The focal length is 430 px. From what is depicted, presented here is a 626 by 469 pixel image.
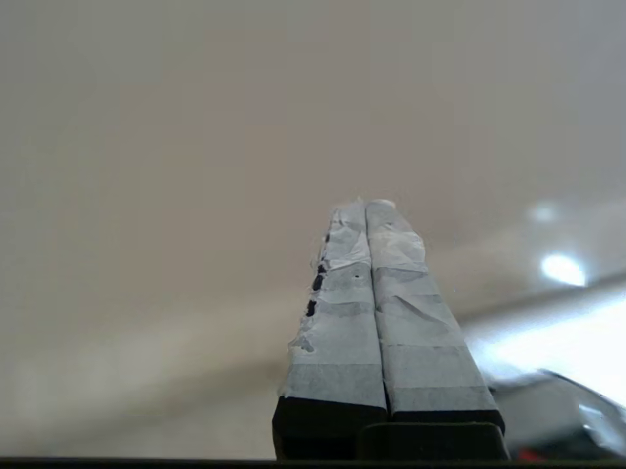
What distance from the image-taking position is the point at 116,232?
22.9 centimetres

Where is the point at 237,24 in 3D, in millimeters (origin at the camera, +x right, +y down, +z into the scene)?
(-44, -125, 252)

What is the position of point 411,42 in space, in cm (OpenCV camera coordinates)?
(5.8, -11.4, 24.8)

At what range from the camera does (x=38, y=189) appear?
0.22 m

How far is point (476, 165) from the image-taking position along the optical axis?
0.23 m

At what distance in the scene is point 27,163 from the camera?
22.9 centimetres

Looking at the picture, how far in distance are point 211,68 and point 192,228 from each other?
0.09 metres

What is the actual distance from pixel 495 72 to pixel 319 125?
0.398 feet

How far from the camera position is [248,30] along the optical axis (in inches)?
9.86

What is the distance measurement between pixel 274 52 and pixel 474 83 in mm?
118

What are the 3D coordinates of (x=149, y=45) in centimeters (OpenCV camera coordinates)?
(-9.5, -11.0, 24.8)

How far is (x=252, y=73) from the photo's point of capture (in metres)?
0.24

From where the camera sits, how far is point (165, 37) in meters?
0.25

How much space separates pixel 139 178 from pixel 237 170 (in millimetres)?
51

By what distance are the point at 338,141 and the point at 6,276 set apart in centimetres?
18.8

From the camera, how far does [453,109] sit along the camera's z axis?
241mm

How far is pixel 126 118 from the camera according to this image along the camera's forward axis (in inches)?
9.24

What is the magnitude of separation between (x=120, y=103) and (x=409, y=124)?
0.529 ft
